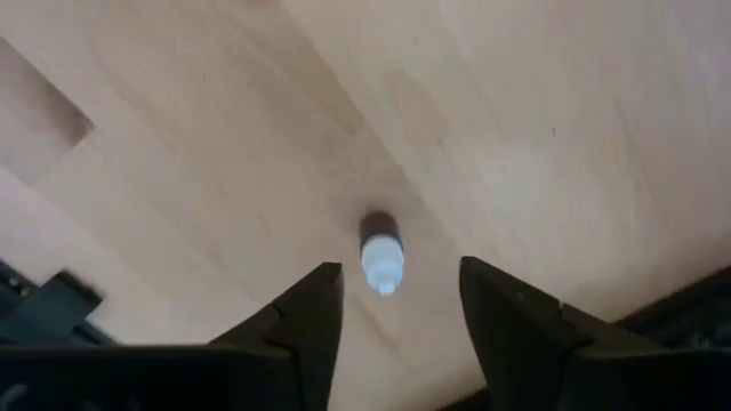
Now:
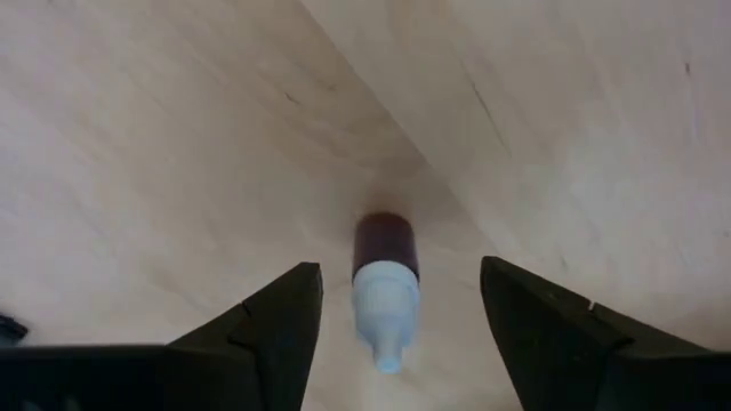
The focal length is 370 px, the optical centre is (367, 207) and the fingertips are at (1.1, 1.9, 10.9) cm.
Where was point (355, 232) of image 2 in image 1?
[360, 225]
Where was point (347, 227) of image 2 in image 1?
[354, 222]
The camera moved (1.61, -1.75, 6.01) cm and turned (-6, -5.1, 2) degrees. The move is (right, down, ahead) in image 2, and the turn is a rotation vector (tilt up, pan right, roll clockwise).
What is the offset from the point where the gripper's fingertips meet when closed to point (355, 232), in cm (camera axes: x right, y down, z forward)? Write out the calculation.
Same point in image 1: (360, 225)
Lens distortion: small
With the camera's turn undone = (360, 225) rotated by (6, 5.1, -2) degrees = (393, 186)
Disparity in y = 186 − 232 = -46 px
Pixels from centre = 186 − 207 = -21 px
Depth = (focal length × move down − pixels from centre × move ahead) / disparity = (370 × (-1.75) − (-21) × 6.01) / (-46) = (-647.5 − (-126.21)) / (-46) = -521.29 / (-46) = 11.3 cm
Right of the camera = (x − centre x) × depth / focal length = (355 − 367) × 11.3 / 370 = -0.4 cm
Down from the camera = (y − centre y) × depth / focal length = (232 − 207) × 11.3 / 370 = 0.8 cm
Offset = (right, down, depth) − fingertips = (-0.4, 0.8, 11.3) − (1.1, 1.9, 10.9) = (-1.5, -1.1, 0.4) cm
Between the fingers? maybe
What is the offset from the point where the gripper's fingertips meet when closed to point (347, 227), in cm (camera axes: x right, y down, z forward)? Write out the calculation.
Same point in image 1: (354, 222)
Lens distortion: small
With the camera's turn undone = (354, 222) rotated by (6, 5.1, -2) degrees = (387, 183)
Disparity in y = 183 − 227 = -44 px
Pixels from centre = 183 − 207 = -24 px
Depth = (focal length × move down − pixels from centre × move ahead) / disparity = (370 × (-1.75) − (-24) × 6.01) / (-44) = (-647.5 − (-144.24)) / (-44) = -503.26 / (-44) = 11.4 cm
Right of the camera = (x − centre x) × depth / focal length = (347 − 367) × 11.4 / 370 = -0.6 cm
Down from the camera = (y − centre y) × depth / focal length = (227 − 207) × 11.4 / 370 = 0.6 cm
Offset = (right, down, depth) − fingertips = (-0.6, 0.6, 11.4) − (1.1, 1.9, 10.9) = (-1.7, -1.3, 0.5) cm
Between the fingers? maybe
